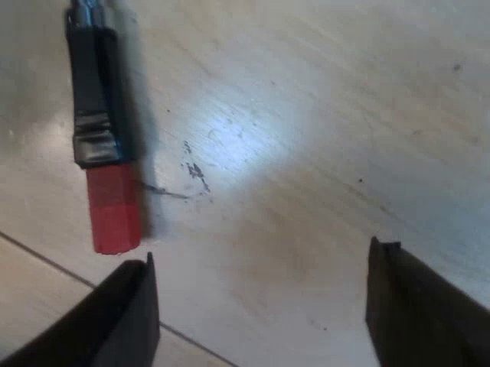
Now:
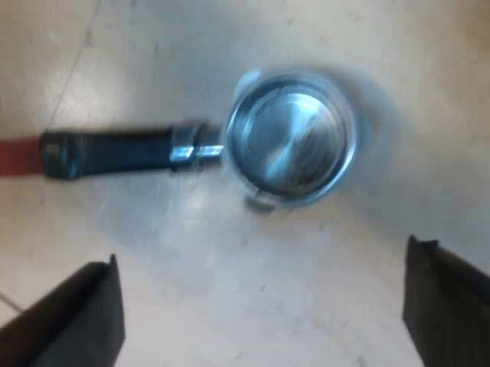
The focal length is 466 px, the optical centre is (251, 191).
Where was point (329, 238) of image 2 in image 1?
[147, 33]
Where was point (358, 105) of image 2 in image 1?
out of view
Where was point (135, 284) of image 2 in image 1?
out of view
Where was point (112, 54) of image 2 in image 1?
out of view
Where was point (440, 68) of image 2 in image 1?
out of view
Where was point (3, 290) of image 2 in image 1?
out of view
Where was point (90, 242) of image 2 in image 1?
out of view
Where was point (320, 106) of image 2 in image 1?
out of view
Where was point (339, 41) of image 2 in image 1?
out of view
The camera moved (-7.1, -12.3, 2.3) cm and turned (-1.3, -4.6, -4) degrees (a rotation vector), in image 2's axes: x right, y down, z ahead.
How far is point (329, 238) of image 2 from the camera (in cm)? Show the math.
Same point in image 1: (147, 33)
Lens distortion: small
With the camera's turn undone = (147, 33) rotated by (1.3, 4.6, 4) degrees = (196, 18)
Disparity in y = 18 − 238 = -220 px
Pixels from centre = 18 − 191 = -173 px
Depth = (focal length × move down − pixels from centre × move ahead) ÷ disparity = (466 × (-12.3) − (-173) × 2.3) ÷ (-220) = (-5731.8 − (-397.9)) ÷ (-220) = -5333.9 ÷ (-220) = 24.2 cm
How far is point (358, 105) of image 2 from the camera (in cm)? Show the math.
Same point in image 1: out of view, so can't triangulate
Depth by eye ≈ 23.2 cm
